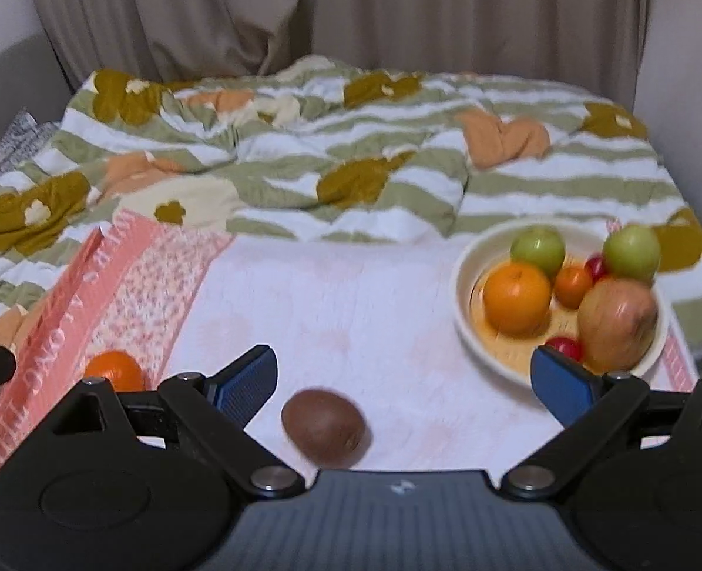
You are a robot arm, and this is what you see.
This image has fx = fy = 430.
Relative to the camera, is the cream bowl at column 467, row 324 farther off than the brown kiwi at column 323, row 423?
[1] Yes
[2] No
1

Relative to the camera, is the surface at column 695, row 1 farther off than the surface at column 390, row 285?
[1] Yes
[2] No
1

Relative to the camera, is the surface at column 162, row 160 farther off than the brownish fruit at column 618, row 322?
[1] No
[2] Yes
2

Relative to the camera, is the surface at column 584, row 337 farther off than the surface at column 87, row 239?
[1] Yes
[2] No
2

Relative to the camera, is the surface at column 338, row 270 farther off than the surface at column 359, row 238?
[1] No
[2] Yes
1

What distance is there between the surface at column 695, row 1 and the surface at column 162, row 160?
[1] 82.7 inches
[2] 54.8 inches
2

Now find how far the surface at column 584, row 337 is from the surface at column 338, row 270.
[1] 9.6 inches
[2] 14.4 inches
1

